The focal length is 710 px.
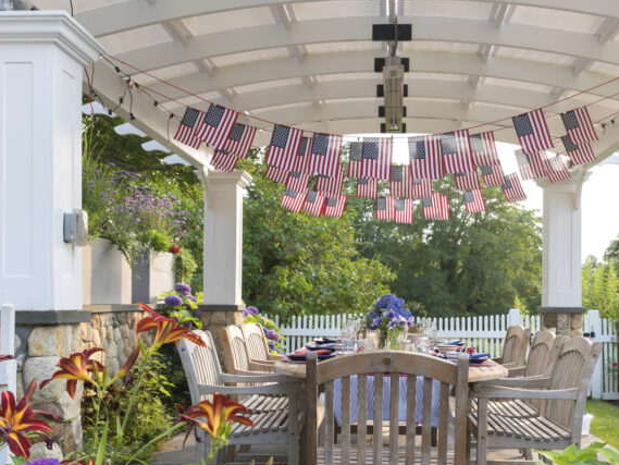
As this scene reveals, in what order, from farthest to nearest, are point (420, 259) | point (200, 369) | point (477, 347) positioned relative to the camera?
point (420, 259)
point (477, 347)
point (200, 369)

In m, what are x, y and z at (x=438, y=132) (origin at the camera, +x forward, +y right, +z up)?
(7.18, 1.31, 1.01)

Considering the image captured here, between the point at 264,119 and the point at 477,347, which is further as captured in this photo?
the point at 477,347

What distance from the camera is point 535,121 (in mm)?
5430

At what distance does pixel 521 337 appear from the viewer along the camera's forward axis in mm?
5295

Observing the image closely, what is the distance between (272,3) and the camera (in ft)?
14.5

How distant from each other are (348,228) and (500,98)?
6.66m

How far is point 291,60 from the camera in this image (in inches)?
223

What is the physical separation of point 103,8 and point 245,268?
24.7 feet

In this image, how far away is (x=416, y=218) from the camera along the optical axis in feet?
72.0

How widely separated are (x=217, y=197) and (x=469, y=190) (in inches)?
113

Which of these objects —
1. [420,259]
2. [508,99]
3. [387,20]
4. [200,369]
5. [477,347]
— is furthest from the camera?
[420,259]

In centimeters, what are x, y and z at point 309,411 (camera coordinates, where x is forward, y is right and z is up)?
(291, 0, -74)

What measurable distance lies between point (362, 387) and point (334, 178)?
408cm

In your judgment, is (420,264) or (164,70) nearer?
(164,70)

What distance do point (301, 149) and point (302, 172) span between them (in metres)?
0.24

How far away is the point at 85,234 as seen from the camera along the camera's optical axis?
147 inches

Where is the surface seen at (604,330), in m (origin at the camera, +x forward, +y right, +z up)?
(8.78, 3.77, -1.25)

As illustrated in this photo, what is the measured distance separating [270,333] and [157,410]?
8.55 feet

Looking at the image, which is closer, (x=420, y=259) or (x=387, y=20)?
(x=387, y=20)

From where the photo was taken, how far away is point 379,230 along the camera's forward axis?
21.6 m

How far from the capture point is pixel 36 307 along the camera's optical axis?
11.6ft

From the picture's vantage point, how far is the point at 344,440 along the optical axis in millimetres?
2863
